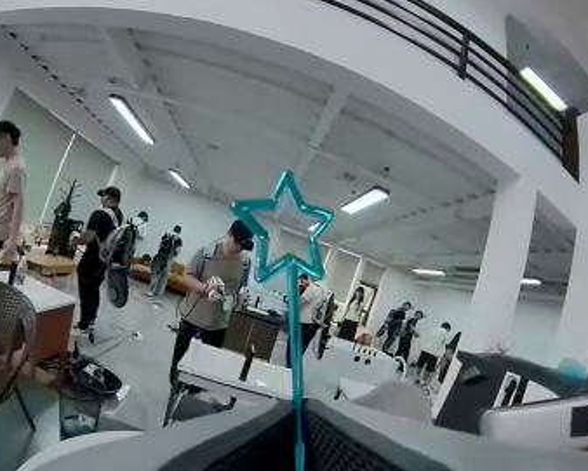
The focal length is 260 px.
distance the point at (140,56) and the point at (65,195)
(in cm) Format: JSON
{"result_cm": 348.9}
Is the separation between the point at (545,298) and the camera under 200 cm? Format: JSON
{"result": false}
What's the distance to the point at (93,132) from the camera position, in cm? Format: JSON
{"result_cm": 427.3}
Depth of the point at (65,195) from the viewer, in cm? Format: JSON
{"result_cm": 409.7}
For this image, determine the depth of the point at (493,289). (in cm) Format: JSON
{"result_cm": 160.0}
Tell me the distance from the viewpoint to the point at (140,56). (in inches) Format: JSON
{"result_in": 86.9}
